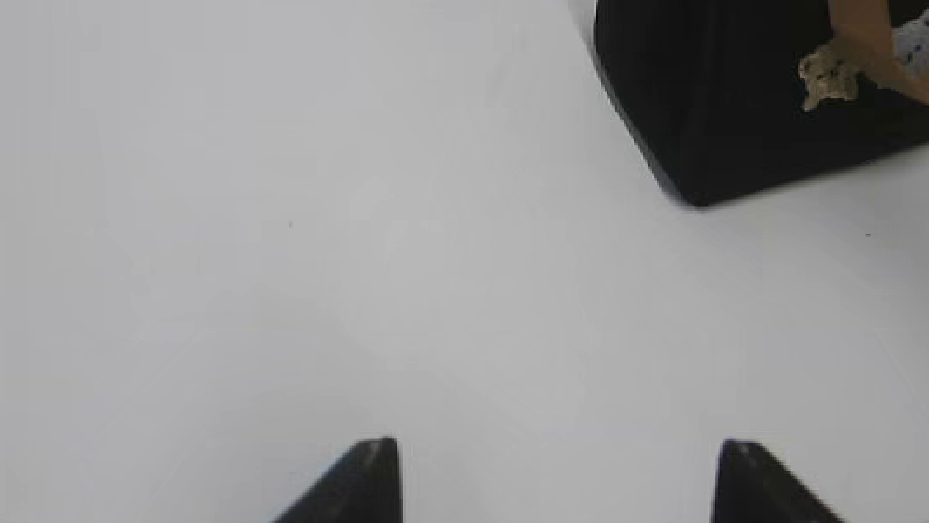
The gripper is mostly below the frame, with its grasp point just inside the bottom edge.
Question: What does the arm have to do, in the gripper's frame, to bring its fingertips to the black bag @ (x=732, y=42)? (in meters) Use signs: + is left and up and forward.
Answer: (-0.075, 0.039, 0.275)

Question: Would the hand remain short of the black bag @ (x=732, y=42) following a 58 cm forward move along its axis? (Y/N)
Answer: N

